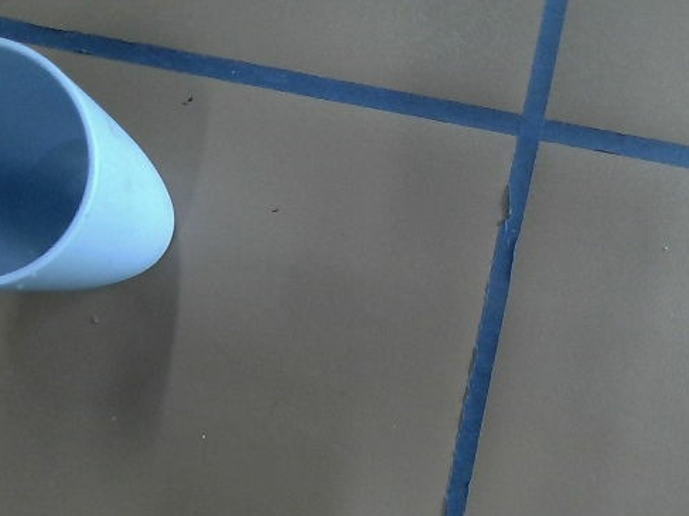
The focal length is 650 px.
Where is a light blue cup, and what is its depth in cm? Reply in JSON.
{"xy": [58, 205], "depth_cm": 29.0}
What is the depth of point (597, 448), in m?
0.31
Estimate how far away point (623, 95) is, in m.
0.30
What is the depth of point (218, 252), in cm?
30.7
